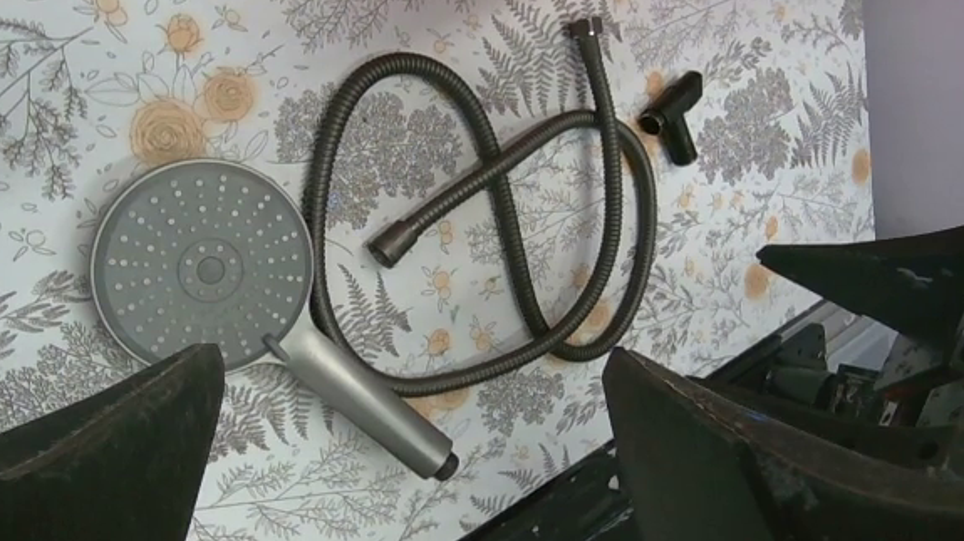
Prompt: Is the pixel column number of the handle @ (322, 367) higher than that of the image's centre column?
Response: no

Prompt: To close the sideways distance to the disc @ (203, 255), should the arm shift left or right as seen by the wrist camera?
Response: left

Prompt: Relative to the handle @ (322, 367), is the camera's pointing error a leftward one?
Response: no

